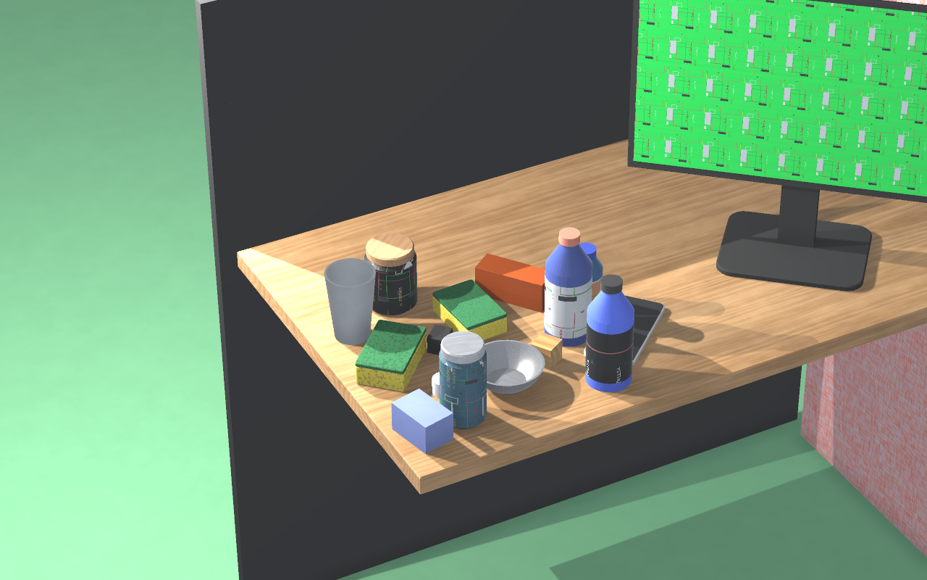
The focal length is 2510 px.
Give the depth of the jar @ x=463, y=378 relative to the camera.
about 3.39m
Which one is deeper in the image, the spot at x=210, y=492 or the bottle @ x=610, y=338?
the spot at x=210, y=492
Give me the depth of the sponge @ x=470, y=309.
about 3.63m
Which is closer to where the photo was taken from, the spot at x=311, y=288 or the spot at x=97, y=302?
the spot at x=311, y=288
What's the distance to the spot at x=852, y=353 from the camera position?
about 4.42m
